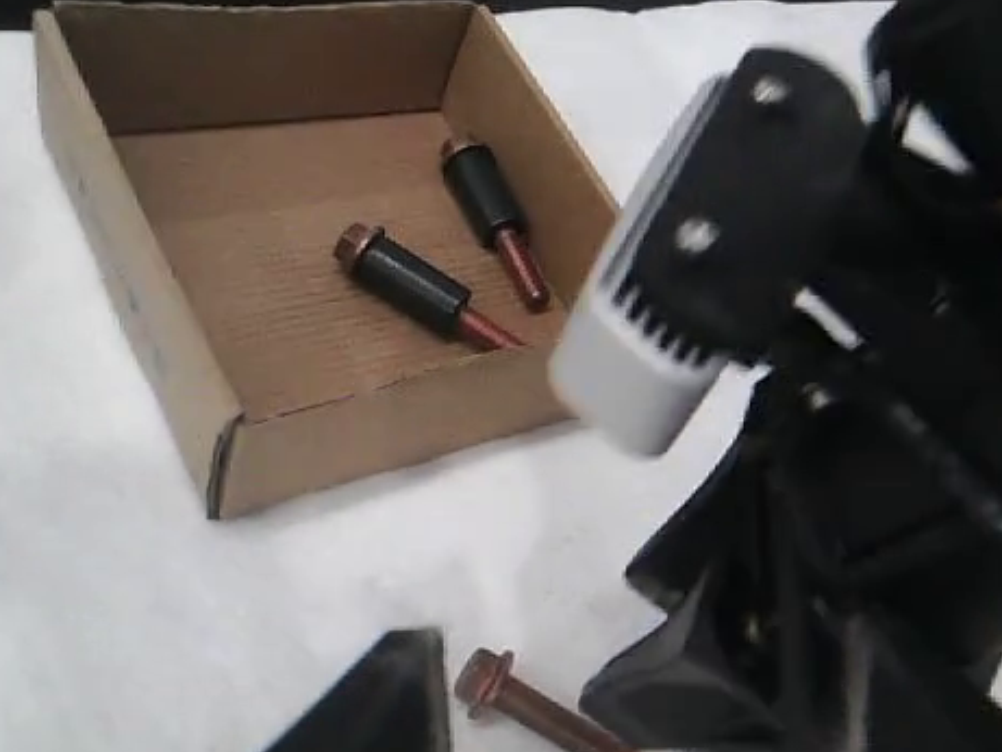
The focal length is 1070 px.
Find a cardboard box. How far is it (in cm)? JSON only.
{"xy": [135, 281], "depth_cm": 29.0}
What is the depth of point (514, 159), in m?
0.40
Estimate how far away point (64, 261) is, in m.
0.32
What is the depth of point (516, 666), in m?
0.30
